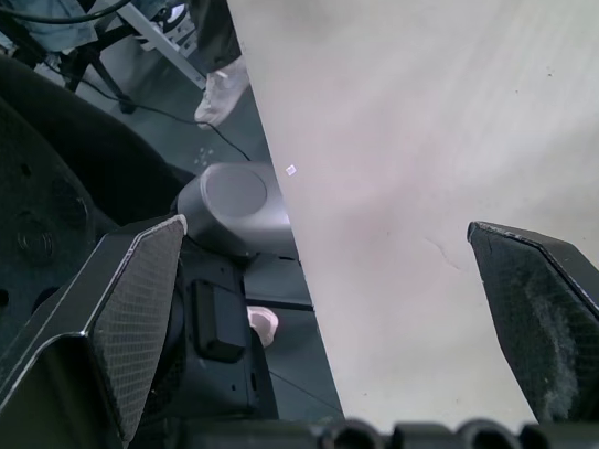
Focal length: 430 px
The distance from the camera to the surface at x=298, y=107 comes out to 22.2 cm.
The camera sees the surface at x=489, y=125 at a depth of 16.7 cm.
The range from the camera to the surface at x=521, y=145 is 15.8 cm.
The range from the camera to the surface at x=257, y=206 is 41.5 cm.
The surface at x=307, y=18 lies at roughly 24.1 cm from the camera.
